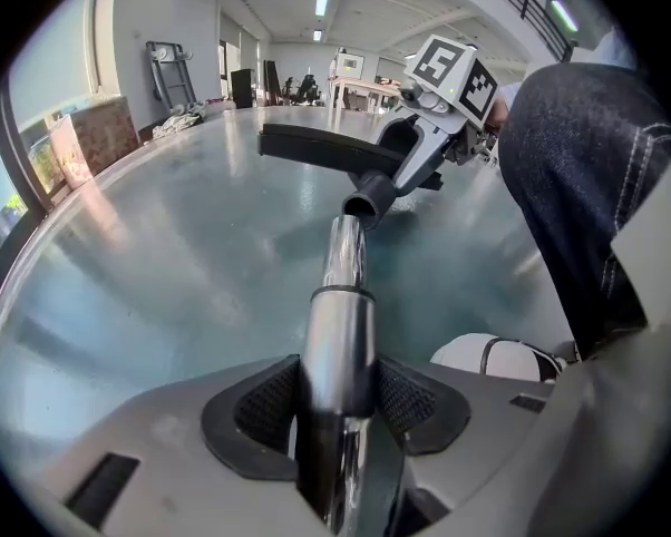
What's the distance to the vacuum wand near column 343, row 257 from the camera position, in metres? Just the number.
0.111

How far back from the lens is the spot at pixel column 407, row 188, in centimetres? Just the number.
18.6

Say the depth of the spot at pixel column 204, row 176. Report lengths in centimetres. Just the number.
24.9

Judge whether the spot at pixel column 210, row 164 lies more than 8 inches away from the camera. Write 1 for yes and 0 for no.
1

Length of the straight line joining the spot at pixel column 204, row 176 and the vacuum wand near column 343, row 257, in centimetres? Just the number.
33.4

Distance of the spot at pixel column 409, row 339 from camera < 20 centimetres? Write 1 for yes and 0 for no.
1

